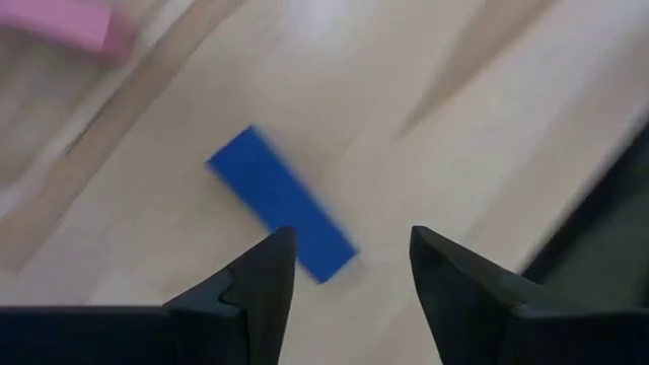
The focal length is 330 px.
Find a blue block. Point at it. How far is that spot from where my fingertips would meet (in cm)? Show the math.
Where the fingertips would meet: at (357, 242), depth ≈ 11.0 cm
Blue block: at (246, 163), depth ≈ 13.3 cm
Forward = object depth − fingertip depth = 13.3 − 11.0 = 2.3 cm
Right of the fingertips ≈ -4.2 cm
Down from the fingertips ≈ -2.8 cm
Total distance = √(forward² + right² + down²) = √(2.3² + (-4.2)² + (-2.8)²) = 5.5 cm
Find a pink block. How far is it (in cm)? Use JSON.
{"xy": [86, 25], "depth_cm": 10.4}
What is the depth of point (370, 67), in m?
0.154
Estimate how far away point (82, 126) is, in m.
0.127
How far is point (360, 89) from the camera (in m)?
0.155
